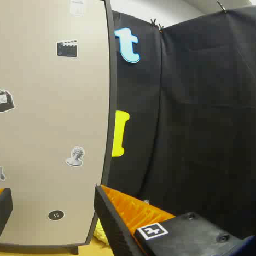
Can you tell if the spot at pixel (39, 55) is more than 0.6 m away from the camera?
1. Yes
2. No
2
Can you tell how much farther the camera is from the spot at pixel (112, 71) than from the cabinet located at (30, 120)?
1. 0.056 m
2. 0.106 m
1
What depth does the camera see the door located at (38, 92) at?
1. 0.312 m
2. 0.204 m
1
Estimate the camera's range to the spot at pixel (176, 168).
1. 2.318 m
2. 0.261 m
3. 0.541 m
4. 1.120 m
4
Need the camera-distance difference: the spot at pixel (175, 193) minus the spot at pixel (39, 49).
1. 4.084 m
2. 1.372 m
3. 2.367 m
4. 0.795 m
4
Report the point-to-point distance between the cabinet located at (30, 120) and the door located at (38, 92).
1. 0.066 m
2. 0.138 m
1
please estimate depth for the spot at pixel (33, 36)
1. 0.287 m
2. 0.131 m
1
